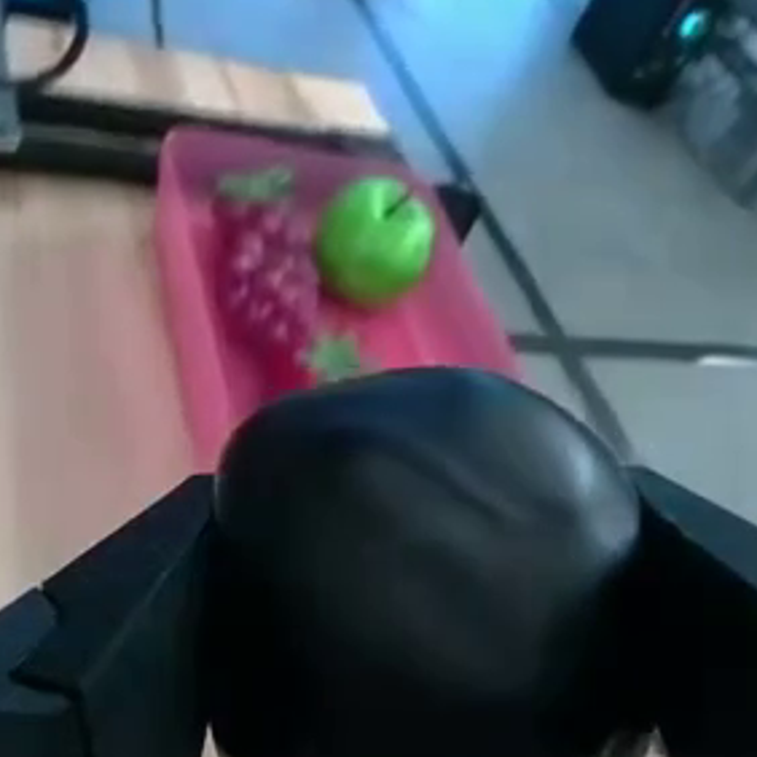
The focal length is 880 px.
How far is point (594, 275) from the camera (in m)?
2.444
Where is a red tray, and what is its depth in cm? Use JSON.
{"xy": [433, 328], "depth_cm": 58.3}
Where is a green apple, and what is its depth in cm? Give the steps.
Location: (379, 221)
Endpoints: (355, 300), (395, 181)
Size in the image = √((395 − 355)² + (300 − 181)²) = 126 px
Actual size ≈ 8.4 cm
Distance from the camera = focal length × actual size ÷ size in the image = 880 × 8.4 ÷ 126 = 58.7 cm
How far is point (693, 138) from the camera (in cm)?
336.8
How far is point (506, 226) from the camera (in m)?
2.442
